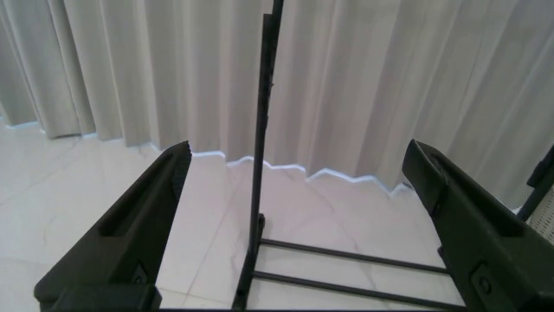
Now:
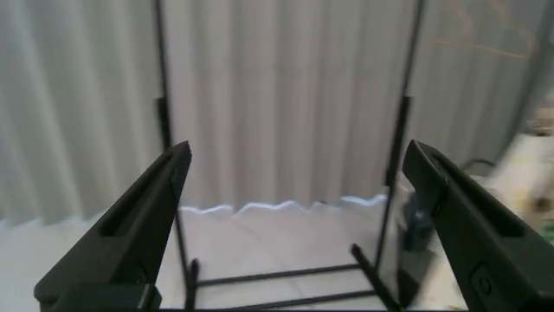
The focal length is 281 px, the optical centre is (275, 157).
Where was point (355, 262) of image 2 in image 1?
[443, 266]
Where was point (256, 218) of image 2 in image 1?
[331, 187]
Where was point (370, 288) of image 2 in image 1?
[461, 304]
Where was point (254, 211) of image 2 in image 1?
[329, 179]
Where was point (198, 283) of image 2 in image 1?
[261, 241]
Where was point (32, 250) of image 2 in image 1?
[115, 166]
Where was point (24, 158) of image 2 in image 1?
[119, 77]
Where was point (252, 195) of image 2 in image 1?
[331, 162]
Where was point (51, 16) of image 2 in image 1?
out of view
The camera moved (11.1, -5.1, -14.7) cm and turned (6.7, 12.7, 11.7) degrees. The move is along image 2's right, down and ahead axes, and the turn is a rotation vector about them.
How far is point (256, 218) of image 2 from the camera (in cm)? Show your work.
Match in image 1: (331, 187)
Lens distortion: small
Without the rotation = (331, 187) rotated by (-6.7, -12.7, -11.7) degrees = (277, 214)
Disparity in x = 277 − 256 = 21 px
Pixels from centre = 277 − 275 = 2 px
Depth = (focal length × move right − pixels from centre × move ahead) ÷ disparity = (281 × 11.1 − 2 × (-14.7)) ÷ 21 = (3119.1 − (-29.4)) ÷ 21 = 3148.5 ÷ 21 = 149.9 cm
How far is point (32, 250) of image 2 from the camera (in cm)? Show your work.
Match in image 1: (115, 166)
Lens distortion: small
Without the rotation = (115, 166) rotated by (-6.7, -12.7, -11.7) degrees = (25, 250)
Disparity in x = 25 − 32 = -7 px, too small to triangulate
Depth by eye ≈ 122.1 cm
